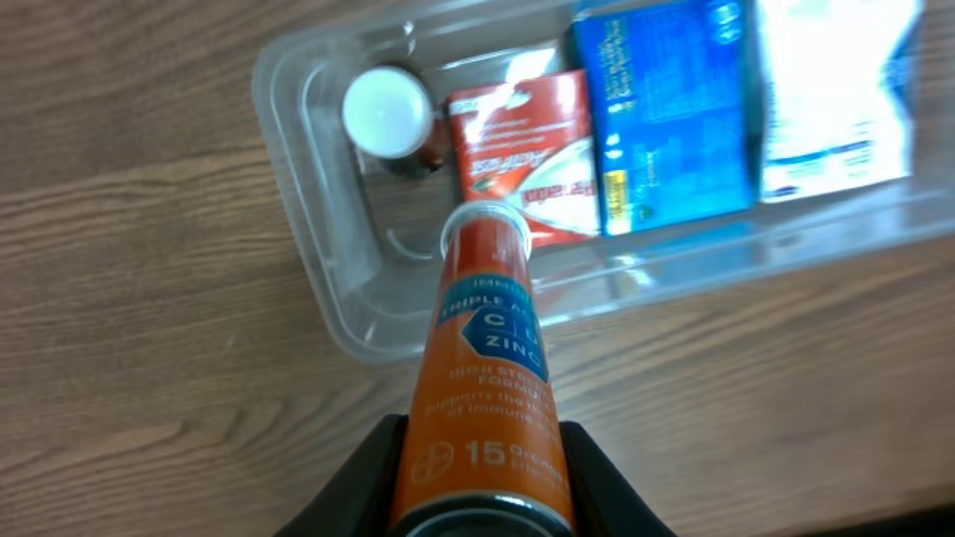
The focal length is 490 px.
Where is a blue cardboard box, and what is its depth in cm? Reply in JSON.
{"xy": [661, 51], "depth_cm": 24.0}
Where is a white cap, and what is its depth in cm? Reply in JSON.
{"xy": [385, 111], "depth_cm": 16.3}
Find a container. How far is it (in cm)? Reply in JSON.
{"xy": [366, 215], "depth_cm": 28.7}
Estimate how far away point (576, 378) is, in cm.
32.8
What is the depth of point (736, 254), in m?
0.233
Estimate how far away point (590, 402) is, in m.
0.334
